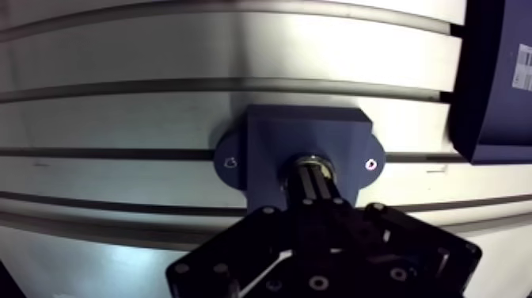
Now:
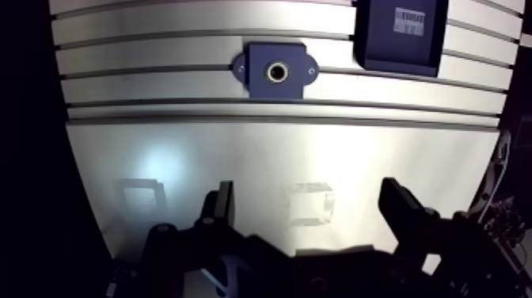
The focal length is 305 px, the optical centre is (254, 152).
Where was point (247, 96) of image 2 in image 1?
[244, 205]
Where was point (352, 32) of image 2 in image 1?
[449, 88]
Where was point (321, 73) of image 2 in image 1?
[388, 163]
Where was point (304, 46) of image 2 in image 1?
[368, 120]
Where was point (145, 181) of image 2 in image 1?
out of view
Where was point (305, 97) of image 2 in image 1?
[357, 207]
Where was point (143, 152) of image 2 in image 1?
[84, 272]
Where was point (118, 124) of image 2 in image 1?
[39, 231]
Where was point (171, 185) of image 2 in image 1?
out of view
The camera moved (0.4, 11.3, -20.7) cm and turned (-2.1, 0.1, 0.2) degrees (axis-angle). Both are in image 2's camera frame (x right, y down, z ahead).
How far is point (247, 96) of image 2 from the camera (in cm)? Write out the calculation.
Match in image 1: (244, 205)
Lens distortion: small
Corrected for the turn = (244, 205) rotated by (2.1, -0.1, -0.2) degrees = (244, 194)
Disparity in y = 194 − 96 = 98 px
Pixels from centre = 194 − 152 = 42 px
Depth = (focal length × move down − pixels from centre × move ahead) / disparity = (305 × 11.3 − 42 × (-20.7)) / 98 = (3446.5 − (-869.4)) / 98 = 4315.9 / 98 = 44.0 cm
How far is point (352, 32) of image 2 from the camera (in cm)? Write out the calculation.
Match in image 1: (449, 88)
Lens distortion: too large to triangulate
Depth by eye ≈ 38.7 cm
